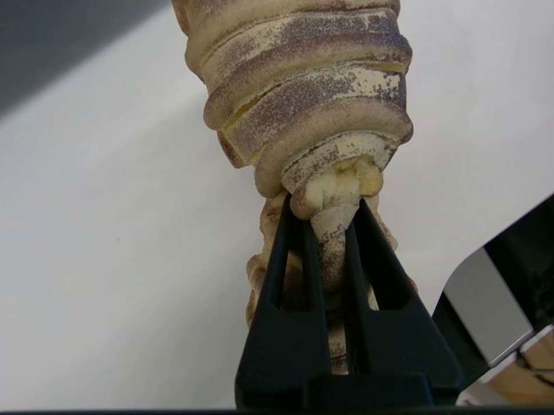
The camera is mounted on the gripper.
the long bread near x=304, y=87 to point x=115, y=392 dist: 7.9 inches
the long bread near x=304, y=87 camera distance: 3.7 inches
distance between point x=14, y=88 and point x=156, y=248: 4.3 inches
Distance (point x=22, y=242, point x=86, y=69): 3.9 inches
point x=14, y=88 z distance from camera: 7.9 inches
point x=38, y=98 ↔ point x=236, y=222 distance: 4.8 inches
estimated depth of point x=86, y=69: 8.0 inches
